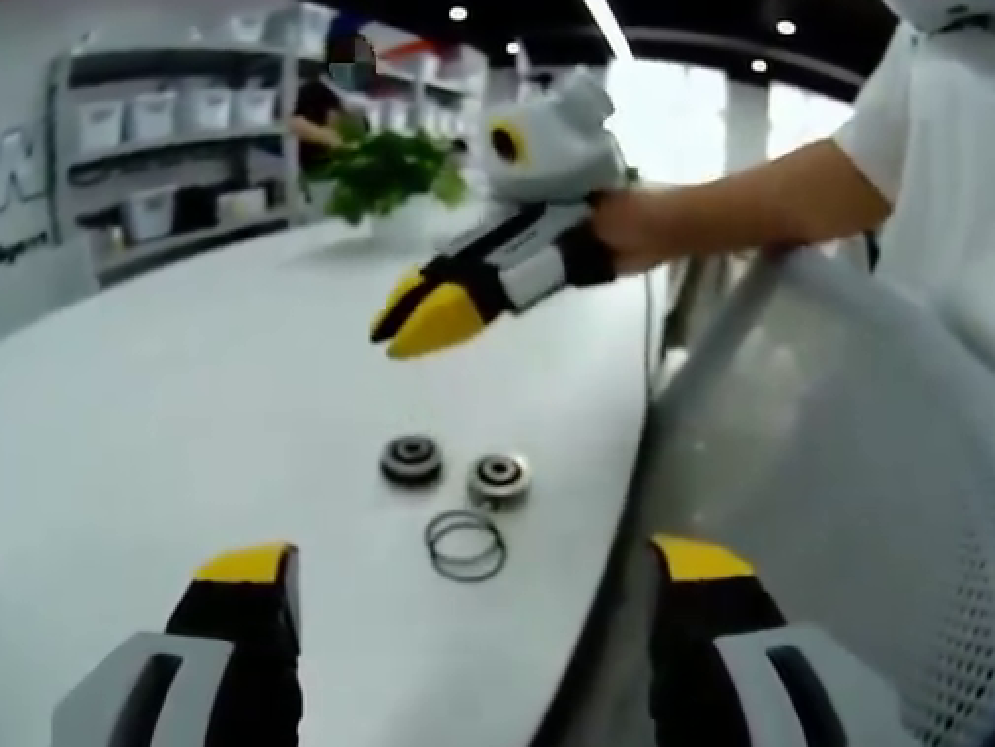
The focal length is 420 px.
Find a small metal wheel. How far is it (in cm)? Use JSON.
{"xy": [412, 464], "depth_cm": 27.5}
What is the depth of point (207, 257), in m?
0.99
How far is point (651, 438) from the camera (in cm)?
34.9
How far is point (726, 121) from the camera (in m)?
3.73
